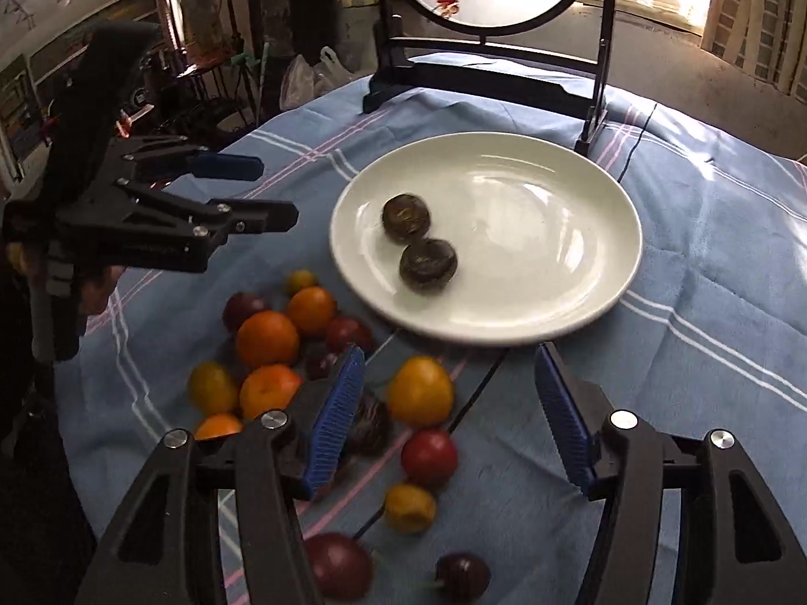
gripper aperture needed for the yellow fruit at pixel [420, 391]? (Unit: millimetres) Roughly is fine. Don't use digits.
Thirty-eight millimetres

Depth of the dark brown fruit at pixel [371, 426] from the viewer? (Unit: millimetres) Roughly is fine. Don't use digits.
One hundred seventy-six millimetres

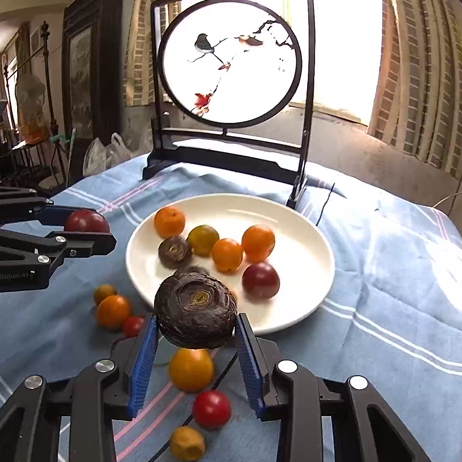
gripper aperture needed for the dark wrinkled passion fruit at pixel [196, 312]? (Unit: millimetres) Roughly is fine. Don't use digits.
Forty-two millimetres

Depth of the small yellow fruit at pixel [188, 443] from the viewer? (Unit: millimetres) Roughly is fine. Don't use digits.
One hundred thirty-seven millimetres

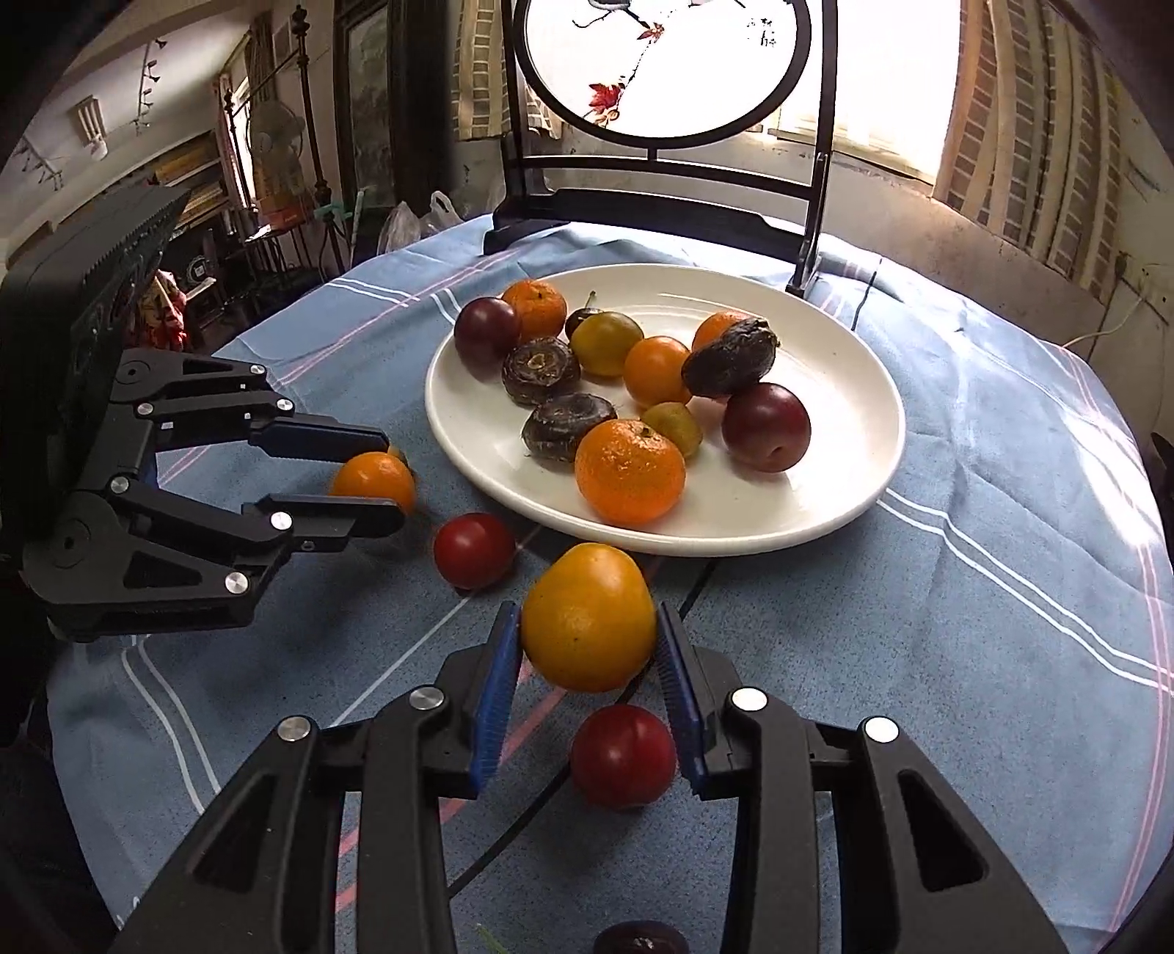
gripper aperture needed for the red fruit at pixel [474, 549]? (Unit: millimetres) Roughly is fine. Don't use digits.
Thirty-two millimetres

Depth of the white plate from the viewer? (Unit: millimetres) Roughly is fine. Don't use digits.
Two hundred thirty-three millimetres

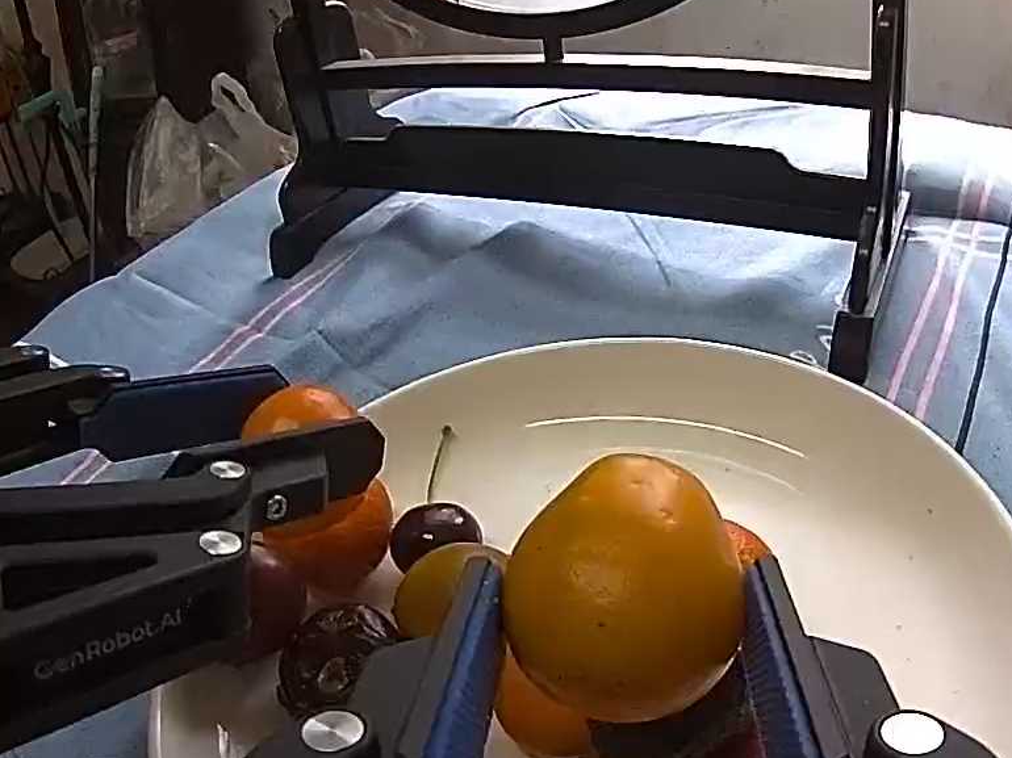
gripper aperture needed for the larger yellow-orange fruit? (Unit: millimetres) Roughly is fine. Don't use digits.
Thirty-seven millimetres

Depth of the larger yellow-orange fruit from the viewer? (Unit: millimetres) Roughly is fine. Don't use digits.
One hundred nine millimetres

